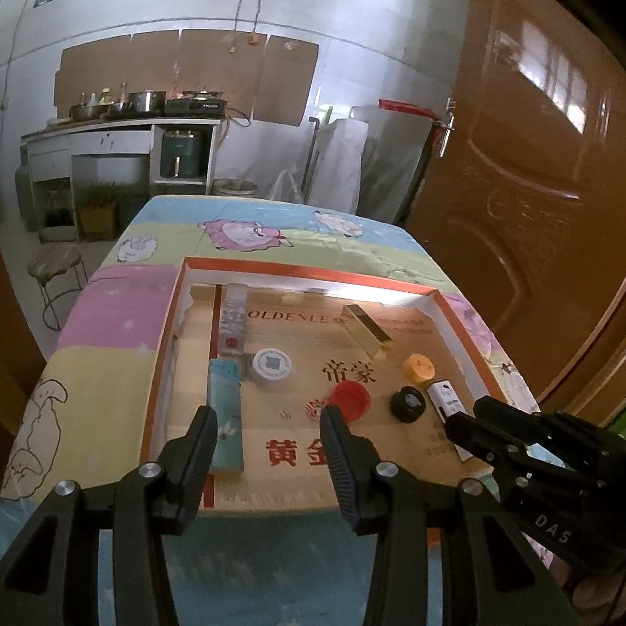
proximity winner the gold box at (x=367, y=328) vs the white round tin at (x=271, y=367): white round tin
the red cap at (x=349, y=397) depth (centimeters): 20.7
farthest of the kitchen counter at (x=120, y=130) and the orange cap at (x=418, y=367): kitchen counter
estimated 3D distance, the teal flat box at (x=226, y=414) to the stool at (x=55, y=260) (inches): 46.3
